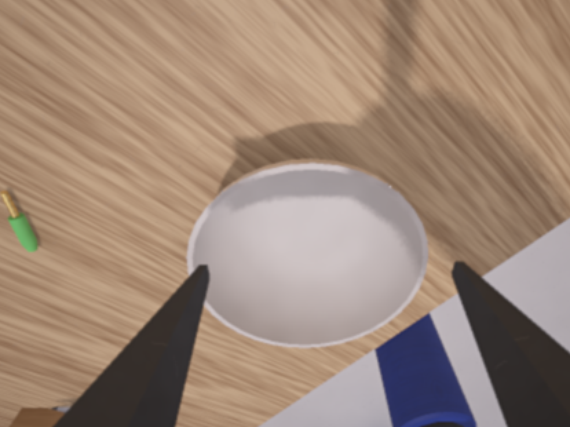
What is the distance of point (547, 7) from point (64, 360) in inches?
17.10

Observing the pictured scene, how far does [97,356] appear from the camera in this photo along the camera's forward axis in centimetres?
31.8

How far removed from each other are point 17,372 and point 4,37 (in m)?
0.298

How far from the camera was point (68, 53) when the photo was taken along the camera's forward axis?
0.183 m

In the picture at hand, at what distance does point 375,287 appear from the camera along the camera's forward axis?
23.2 centimetres

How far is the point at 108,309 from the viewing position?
0.935 feet

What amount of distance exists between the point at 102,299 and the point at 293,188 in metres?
0.182

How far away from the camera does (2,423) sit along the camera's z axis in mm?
383

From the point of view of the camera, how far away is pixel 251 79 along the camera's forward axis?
0.186 meters

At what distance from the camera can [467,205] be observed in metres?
0.223

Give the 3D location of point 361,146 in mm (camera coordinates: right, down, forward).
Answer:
(48, -41, 203)

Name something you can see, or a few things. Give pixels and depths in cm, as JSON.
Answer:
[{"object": "block", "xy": [33, 423], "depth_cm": 35.3}, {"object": "plug", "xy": [19, 225], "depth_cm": 23.3}, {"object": "bowl", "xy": [309, 254], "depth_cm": 24.4}]

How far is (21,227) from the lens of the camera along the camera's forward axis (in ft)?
0.767

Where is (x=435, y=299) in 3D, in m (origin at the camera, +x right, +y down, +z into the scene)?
(0.127, 0.071, 0.272)
